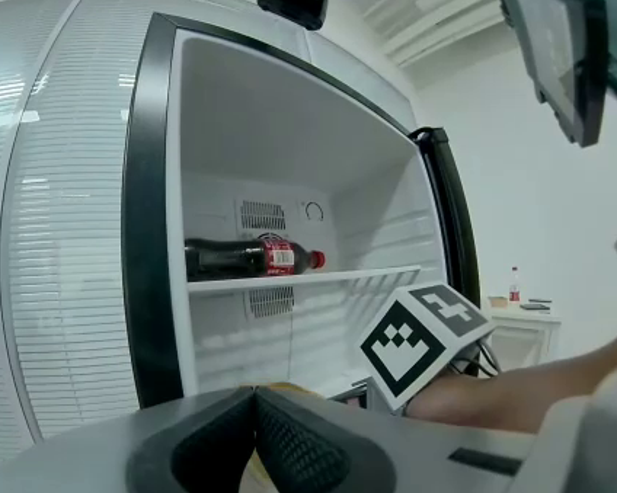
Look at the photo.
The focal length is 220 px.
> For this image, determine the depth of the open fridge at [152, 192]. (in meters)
The open fridge at [152, 192] sits about 0.088m away.
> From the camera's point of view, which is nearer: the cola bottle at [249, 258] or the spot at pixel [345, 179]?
The cola bottle at [249, 258], I think.
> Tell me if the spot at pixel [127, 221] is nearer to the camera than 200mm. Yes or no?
yes
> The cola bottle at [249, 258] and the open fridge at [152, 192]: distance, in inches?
roughly 7.2in
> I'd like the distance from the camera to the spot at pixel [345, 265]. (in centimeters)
47.1cm, roughly.
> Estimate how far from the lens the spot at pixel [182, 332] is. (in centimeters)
Roughly 8.5cm.
